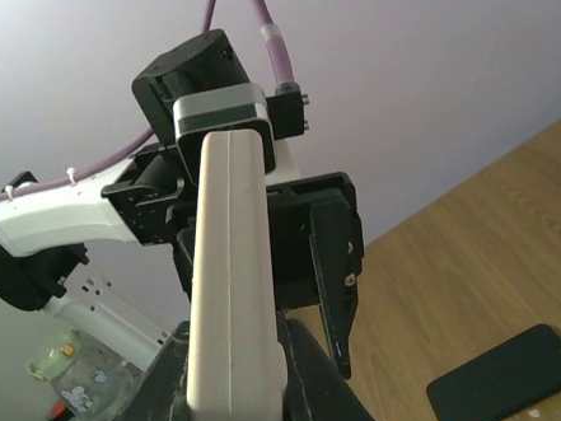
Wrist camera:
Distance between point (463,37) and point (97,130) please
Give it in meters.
About 0.588 m, straight-line.
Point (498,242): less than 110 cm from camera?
Yes
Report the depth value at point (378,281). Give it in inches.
Maybe 30.2 in.
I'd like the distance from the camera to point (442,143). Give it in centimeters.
It's about 84.0 cm away.
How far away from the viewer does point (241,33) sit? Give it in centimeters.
The depth is 72.1 cm.
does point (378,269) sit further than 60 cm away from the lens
Yes
